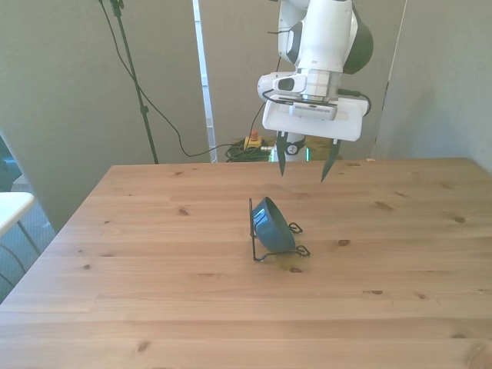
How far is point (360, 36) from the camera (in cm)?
61.6
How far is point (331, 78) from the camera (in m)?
0.558
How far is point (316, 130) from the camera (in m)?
0.614
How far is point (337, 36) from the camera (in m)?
0.532
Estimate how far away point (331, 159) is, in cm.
63.4
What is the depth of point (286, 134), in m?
0.639
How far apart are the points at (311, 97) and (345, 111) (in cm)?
7.3
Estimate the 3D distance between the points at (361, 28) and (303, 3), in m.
0.199
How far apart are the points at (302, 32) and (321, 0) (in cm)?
6.9
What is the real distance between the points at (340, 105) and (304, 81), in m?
0.086
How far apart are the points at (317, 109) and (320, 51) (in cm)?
10.9
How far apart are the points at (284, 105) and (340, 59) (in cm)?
13.3
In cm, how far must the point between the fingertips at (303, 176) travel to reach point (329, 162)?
6.6
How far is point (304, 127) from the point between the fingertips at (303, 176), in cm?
11.2
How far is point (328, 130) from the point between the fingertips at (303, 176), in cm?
11.8
